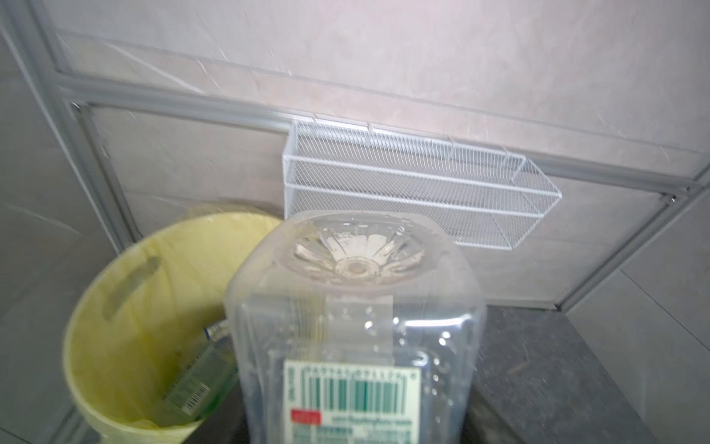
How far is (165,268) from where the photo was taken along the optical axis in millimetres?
358

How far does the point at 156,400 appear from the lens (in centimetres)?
34.0

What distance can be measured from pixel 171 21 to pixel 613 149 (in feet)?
2.627

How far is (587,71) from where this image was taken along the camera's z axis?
0.410 m

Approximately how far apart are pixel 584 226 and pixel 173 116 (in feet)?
3.005

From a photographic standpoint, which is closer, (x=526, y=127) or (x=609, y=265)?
(x=526, y=127)

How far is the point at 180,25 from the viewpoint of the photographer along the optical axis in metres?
0.347

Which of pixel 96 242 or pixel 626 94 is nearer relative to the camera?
pixel 626 94

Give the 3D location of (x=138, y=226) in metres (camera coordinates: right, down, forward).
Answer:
(-0.471, 0.034, 0.539)

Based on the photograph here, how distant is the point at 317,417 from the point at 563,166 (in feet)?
2.062

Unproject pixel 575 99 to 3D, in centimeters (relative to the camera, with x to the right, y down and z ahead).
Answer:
(38.7, -18.2, 43.5)

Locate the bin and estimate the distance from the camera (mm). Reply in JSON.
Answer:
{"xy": [88, 326], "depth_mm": 255}

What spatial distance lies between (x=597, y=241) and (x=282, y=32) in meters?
0.858

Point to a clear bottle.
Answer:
[357, 326]

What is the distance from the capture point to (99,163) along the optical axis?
1.428 ft

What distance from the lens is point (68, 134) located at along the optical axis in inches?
15.50

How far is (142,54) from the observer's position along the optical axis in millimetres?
364

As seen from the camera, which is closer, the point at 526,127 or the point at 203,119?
the point at 203,119

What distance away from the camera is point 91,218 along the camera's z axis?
1.514 ft
